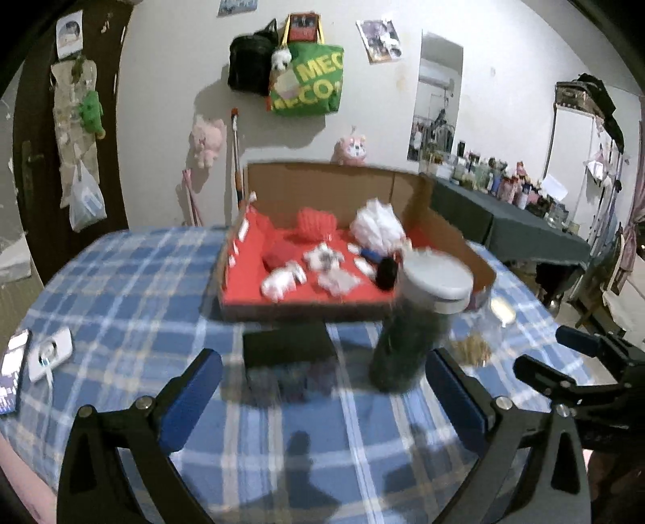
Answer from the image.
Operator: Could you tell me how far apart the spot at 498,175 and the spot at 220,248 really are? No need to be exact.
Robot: Approx. 1528 mm
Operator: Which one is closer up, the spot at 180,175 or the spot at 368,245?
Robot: The spot at 368,245
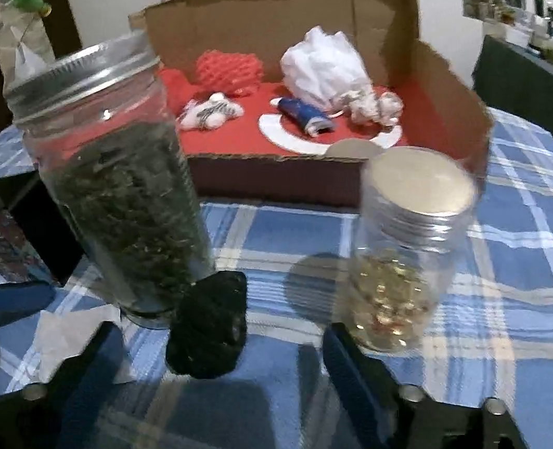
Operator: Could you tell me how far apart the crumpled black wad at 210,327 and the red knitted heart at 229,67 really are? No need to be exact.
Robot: Approx. 319 mm
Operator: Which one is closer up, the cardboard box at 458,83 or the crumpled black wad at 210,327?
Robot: The crumpled black wad
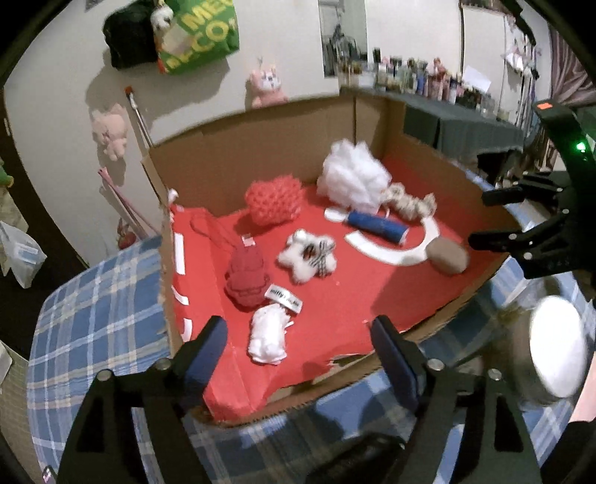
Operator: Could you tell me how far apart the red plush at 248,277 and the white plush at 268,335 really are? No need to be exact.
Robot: Approx. 57 mm
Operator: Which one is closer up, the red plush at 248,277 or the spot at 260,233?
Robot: The red plush at 248,277
